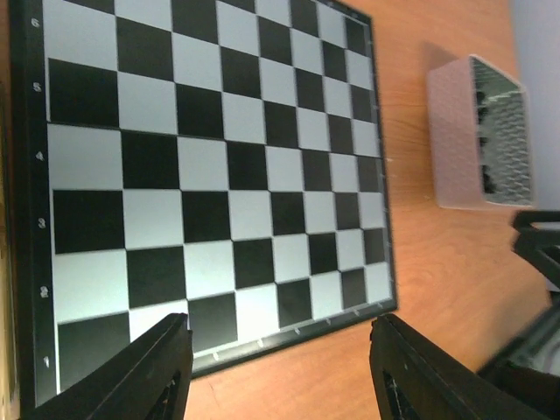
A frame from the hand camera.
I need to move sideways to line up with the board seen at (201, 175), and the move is 2 inches left.
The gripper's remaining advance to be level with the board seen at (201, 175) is 5 inches.
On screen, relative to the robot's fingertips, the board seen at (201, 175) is higher.
